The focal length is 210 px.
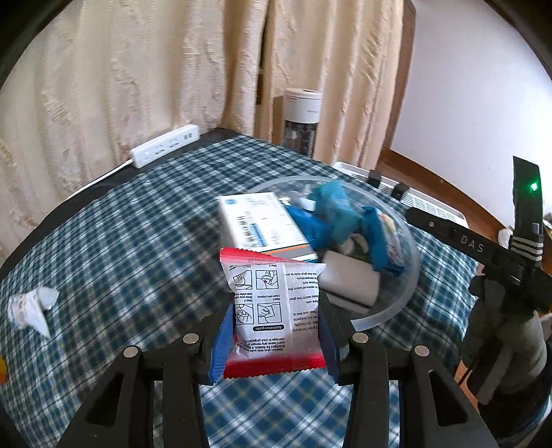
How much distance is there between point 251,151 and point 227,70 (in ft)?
0.863

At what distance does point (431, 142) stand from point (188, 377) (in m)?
2.673

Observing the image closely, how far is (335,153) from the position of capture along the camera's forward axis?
90.8 cm

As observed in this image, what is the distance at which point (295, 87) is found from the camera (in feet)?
1.879

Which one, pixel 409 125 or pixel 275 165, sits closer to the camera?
pixel 275 165

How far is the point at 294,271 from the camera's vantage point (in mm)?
118

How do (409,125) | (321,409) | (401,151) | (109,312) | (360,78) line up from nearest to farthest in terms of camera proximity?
(321,409)
(109,312)
(360,78)
(409,125)
(401,151)

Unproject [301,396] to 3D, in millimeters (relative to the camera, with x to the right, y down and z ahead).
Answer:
(19, 127, 141)

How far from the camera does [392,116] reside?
1.807m

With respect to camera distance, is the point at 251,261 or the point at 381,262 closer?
the point at 251,261

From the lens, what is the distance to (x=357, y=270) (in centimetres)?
19.5

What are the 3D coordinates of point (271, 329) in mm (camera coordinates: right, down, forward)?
(-3, 45, 102)

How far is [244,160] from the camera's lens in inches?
15.79

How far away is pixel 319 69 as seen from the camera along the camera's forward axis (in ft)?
1.672

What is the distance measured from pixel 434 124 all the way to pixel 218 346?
262.9 centimetres

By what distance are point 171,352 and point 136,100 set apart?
1.678ft

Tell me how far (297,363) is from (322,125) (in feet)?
3.035

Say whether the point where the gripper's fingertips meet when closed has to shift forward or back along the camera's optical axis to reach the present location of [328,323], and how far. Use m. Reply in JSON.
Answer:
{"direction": "back", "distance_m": 0.043}

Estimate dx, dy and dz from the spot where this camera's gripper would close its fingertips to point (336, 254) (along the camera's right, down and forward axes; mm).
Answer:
(59, -22, 78)

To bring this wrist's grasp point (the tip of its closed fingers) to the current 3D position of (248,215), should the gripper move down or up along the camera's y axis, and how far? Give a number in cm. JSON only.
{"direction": "up", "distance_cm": 6.0}

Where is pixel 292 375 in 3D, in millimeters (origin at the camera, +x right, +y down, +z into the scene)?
(12, 113, 154)

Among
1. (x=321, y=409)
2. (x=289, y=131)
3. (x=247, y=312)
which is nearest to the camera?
(x=247, y=312)

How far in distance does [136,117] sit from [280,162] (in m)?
0.354

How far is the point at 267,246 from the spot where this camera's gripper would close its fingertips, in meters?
0.057

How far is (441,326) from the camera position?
17.7cm

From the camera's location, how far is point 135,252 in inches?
9.14

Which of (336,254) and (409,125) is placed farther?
(409,125)
